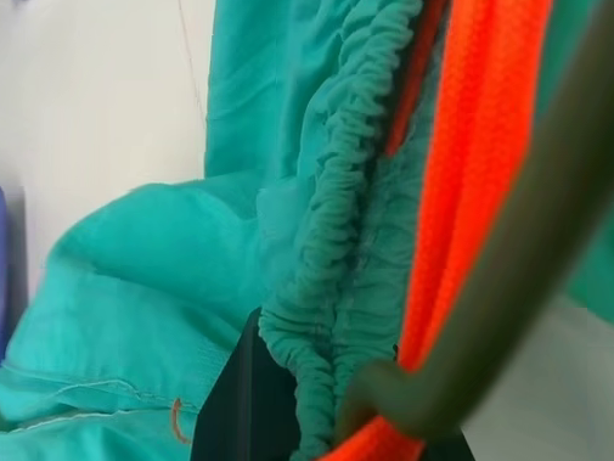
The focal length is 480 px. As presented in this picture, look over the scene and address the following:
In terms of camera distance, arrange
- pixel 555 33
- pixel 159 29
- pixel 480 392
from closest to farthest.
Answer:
pixel 480 392 < pixel 555 33 < pixel 159 29

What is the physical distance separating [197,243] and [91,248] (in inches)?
1.33

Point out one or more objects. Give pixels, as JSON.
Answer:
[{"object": "orange drawstring", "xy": [471, 176]}, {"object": "wire hanger", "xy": [519, 226]}]

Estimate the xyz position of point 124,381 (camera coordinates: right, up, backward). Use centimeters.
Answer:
(-4.9, -4.0, -12.2)

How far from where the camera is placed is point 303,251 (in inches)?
2.66

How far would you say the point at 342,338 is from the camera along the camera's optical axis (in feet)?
0.219

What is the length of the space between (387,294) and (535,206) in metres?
0.024

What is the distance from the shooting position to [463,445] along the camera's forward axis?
6.3 cm

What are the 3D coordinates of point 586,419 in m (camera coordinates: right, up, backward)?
(0.074, -0.050, -0.129)

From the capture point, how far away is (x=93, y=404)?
0.126 metres

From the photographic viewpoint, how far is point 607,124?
1.81 inches

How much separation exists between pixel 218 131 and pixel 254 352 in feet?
0.383

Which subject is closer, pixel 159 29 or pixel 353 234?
pixel 353 234

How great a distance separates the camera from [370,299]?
67mm

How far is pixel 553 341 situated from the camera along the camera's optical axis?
0.441 ft

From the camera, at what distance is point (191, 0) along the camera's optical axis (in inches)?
10.32

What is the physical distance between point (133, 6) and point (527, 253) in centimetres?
31.6

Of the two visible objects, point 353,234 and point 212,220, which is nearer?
point 353,234
